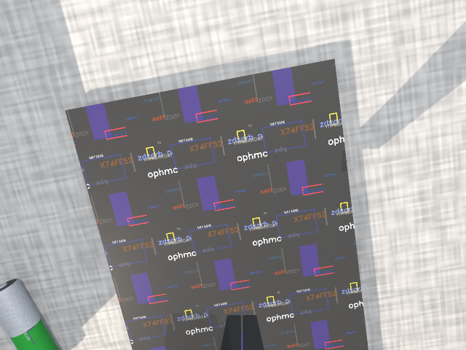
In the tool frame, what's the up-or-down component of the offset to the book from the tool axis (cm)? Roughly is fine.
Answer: Target offset 3 cm up.
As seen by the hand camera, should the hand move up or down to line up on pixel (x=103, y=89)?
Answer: Go up.
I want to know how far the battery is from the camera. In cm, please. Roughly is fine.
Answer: 23 cm from the camera.
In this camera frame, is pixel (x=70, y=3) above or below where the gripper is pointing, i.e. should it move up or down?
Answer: Up.
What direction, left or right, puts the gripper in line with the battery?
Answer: Left.
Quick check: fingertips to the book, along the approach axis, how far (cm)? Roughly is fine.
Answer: Around 7 cm forward.
